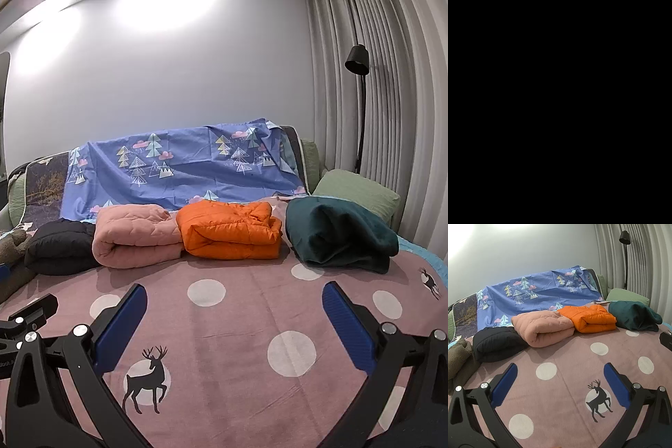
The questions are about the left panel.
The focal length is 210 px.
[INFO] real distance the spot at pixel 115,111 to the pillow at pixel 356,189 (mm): 1534
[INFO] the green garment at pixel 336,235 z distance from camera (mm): 355
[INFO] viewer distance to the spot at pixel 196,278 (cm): 39
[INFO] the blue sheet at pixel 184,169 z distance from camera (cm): 114
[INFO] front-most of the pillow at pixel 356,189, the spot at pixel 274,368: spot at pixel 274,368
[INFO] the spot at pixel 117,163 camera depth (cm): 110
